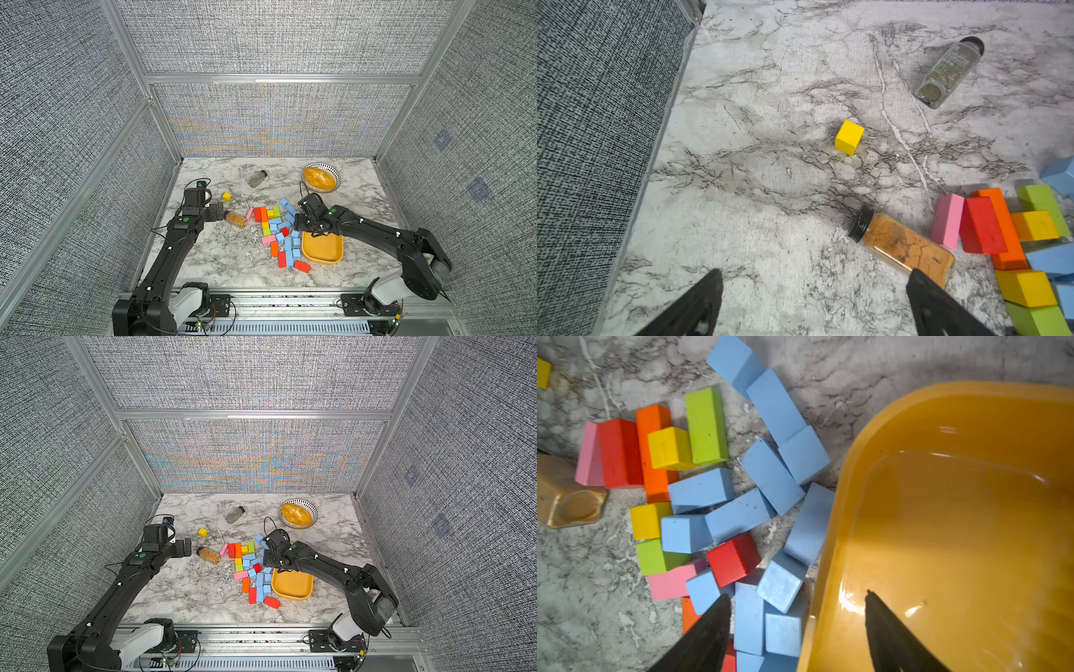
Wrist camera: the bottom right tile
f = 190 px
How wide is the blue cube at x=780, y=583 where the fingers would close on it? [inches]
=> About 1.2 in.
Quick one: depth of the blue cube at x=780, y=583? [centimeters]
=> Somewhere near 14.8 cm.
